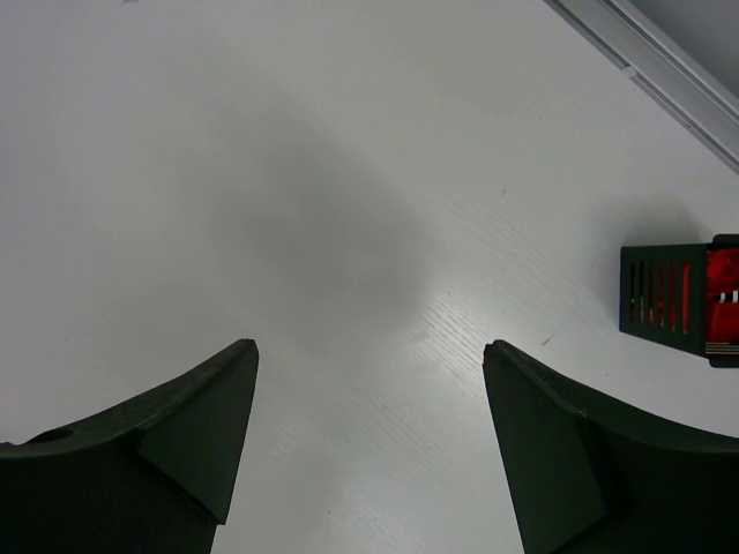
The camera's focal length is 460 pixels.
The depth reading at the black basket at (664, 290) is 33cm.
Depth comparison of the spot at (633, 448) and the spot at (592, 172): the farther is the spot at (592, 172).
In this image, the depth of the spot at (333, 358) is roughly 40cm.
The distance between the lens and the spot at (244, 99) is 39cm.
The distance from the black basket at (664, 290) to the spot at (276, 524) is 38cm.
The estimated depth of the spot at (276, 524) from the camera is 41cm.
